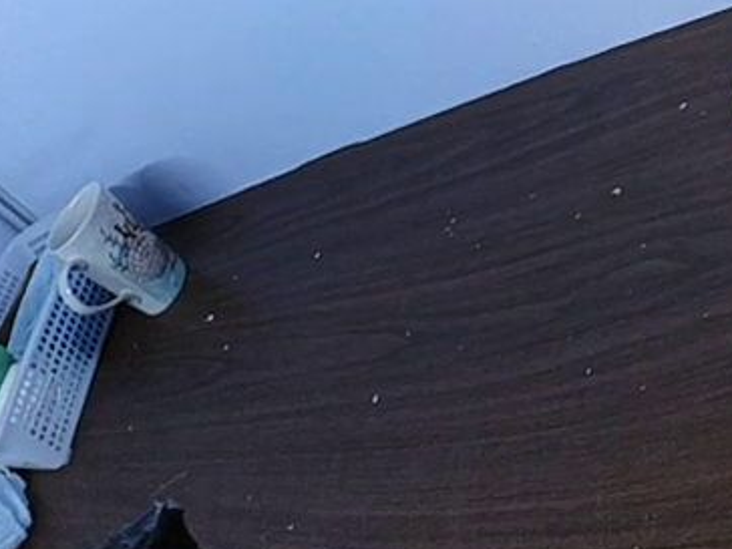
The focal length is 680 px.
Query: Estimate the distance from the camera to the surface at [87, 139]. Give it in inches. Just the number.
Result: 30.2
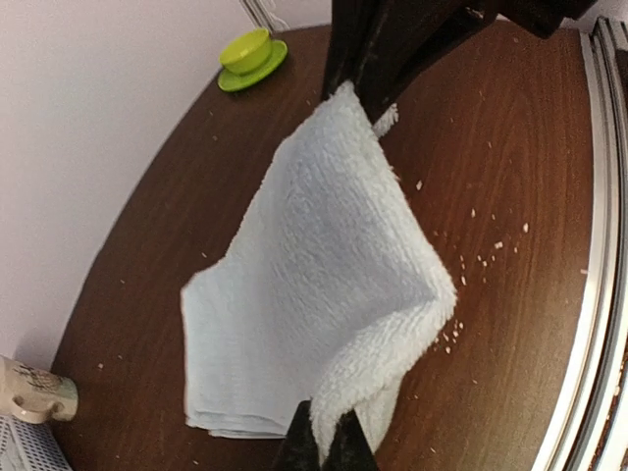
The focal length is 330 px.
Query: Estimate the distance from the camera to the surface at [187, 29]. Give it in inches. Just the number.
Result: 21.7
